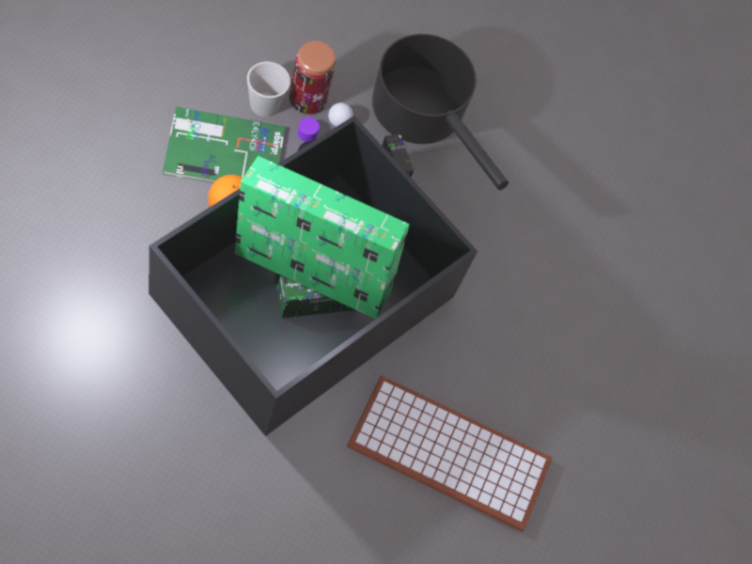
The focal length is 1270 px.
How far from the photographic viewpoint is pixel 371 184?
6.871 ft

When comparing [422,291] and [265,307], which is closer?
[422,291]

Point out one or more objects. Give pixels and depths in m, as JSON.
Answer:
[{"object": "book", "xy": [218, 145], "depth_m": 2.142}, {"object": "jar", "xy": [312, 77], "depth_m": 2.110}]

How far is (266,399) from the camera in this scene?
72.34 inches

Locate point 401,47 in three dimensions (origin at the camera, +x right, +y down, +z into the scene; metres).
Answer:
(0.045, -0.412, 2.224)

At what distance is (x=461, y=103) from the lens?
2.272 meters

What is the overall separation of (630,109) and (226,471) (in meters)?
1.014

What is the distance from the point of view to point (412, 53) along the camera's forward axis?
2.253 m

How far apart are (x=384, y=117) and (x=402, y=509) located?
0.689 meters

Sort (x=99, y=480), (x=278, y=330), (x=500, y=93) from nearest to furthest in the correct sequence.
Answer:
(x=99, y=480) → (x=278, y=330) → (x=500, y=93)

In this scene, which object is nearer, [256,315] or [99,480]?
[99,480]

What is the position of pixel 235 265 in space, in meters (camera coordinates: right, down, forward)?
(-0.229, -0.027, 2.062)

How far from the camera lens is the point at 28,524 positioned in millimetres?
1832

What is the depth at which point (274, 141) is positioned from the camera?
216.4cm

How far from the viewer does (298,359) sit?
6.592ft

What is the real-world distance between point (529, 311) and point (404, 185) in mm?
314

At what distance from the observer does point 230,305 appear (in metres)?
2.029

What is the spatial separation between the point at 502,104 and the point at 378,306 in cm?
55.1
